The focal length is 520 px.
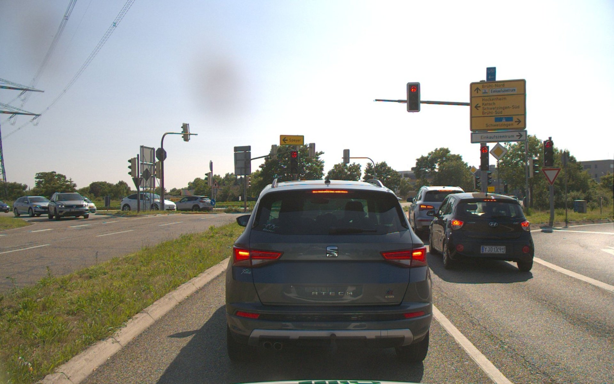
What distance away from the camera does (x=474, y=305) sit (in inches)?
271

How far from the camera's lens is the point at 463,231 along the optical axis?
9.92 m

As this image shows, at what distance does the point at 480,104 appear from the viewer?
80.8 feet

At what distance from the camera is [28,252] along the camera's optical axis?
12.6m

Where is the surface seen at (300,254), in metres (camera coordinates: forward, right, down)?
(3.98, -0.09, 0.48)

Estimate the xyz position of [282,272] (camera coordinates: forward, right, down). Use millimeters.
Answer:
(3996, -229, 613)

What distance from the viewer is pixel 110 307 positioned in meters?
5.94

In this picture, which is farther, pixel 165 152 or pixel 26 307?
pixel 165 152

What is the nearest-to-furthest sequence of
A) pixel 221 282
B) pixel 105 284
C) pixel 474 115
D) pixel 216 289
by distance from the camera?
1. pixel 105 284
2. pixel 216 289
3. pixel 221 282
4. pixel 474 115

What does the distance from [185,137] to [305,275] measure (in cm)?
3800

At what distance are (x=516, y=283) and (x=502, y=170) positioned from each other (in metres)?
65.2

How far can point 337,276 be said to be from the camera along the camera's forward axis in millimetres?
4045

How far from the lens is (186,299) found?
7.18 m

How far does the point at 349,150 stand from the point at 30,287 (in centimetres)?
4512

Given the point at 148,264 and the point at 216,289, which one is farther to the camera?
the point at 148,264

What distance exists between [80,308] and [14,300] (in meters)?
1.21

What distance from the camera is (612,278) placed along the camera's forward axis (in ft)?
30.5

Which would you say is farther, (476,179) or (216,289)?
(476,179)

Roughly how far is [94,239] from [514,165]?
192 ft

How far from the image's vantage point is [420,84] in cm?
2496

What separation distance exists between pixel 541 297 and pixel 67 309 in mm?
6240

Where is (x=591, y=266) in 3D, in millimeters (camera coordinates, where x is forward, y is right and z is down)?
(10833, 5865, 1549)

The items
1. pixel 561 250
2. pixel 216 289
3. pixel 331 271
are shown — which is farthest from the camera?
pixel 561 250
